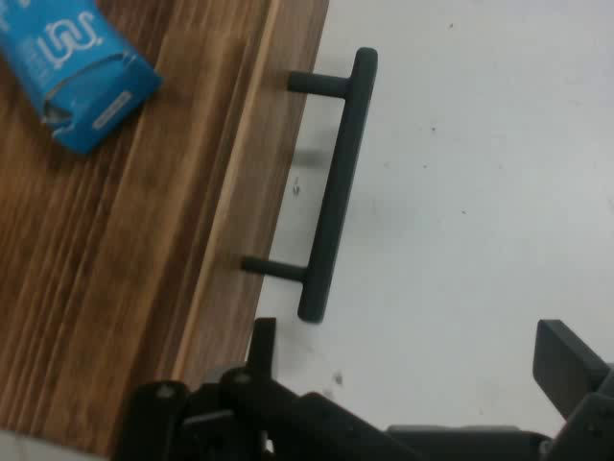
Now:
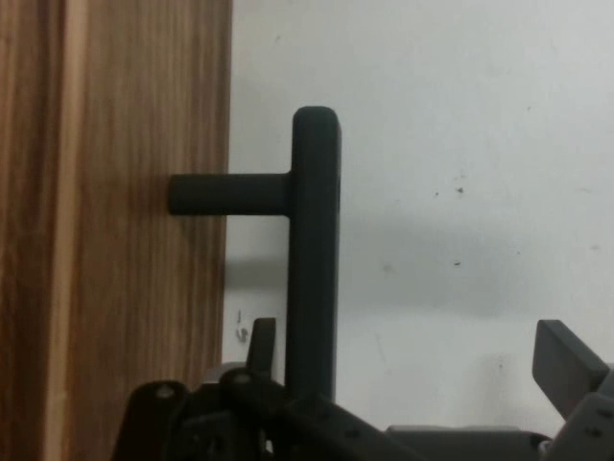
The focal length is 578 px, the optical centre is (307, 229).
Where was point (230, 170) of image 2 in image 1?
[307, 101]
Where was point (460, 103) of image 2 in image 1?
[442, 85]
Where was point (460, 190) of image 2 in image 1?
[434, 129]
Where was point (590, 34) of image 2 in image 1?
[517, 60]
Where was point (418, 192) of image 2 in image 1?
[411, 127]
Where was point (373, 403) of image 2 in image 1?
[365, 234]
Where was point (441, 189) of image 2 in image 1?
[424, 127]
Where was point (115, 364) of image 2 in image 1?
[262, 126]
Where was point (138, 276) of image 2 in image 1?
[274, 99]
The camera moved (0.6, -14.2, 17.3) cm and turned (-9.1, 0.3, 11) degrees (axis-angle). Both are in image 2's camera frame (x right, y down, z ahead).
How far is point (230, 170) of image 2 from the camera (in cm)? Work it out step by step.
Match in image 1: (307, 101)
Lens distortion: small
Corrected for the turn = (307, 101) rotated by (9.1, -0.3, -11) degrees = (269, 4)
Shift in y = 4 − 170 = -166 px
Pixels from centre = 4 − 229 = -225 px
Depth = (focal length × move down − pixels from centre × move ahead) / shift = (578 × (-14.2) − (-225) × 17.3) / (-166) = (-8207.6 − (-3892.5)) / (-166) = -4315.1 / (-166) = 26.0 cm
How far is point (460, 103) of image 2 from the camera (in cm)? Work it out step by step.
Match in image 1: (442, 85)
Lens distortion: small
Corrected for the turn = (442, 85) rotated by (9.1, -0.3, -11) degrees = (406, -41)
Shift in y = -41 − 103 = -144 px
Pixels from centre = -41 − 229 = -270 px
Depth = (focal length × move down − pixels from centre × move ahead) / shift = (578 × (-14.2) − (-270) × 17.3) / (-144) = (-8207.6 − (-4671)) / (-144) = -3536.6 / (-144) = 24.6 cm
